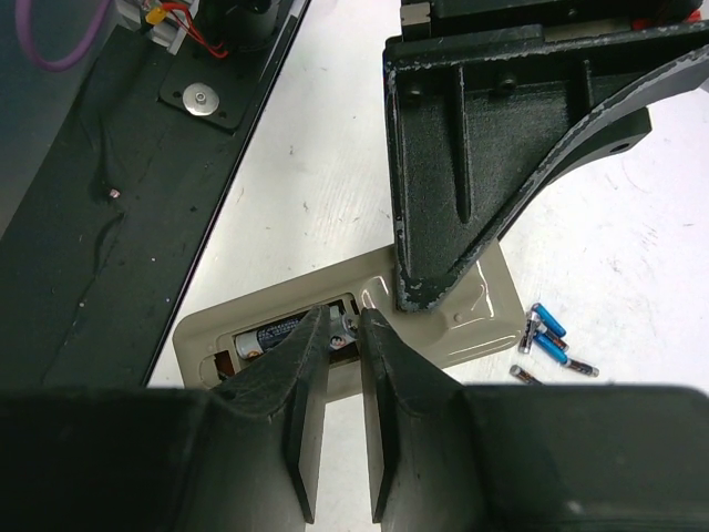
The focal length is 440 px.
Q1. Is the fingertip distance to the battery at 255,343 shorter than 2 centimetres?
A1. no

